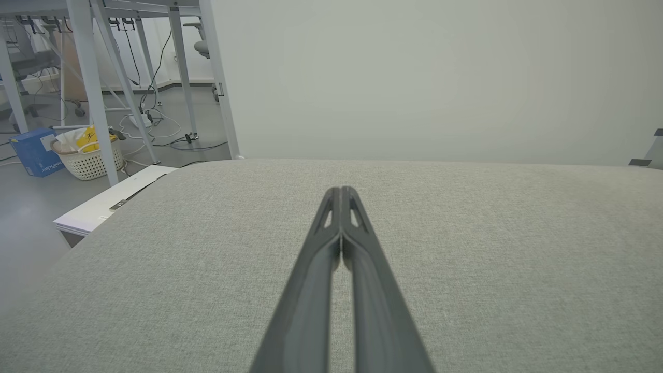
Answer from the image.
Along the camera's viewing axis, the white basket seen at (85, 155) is 115.0 cm out.
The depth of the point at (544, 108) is 60.7 cm.
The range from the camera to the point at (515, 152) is 67.1 cm.
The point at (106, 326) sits 21.1 cm from the camera.
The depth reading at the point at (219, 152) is 144.3 cm.
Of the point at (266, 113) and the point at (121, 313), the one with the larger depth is the point at (266, 113).
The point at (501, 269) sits 25.0 cm from the camera.
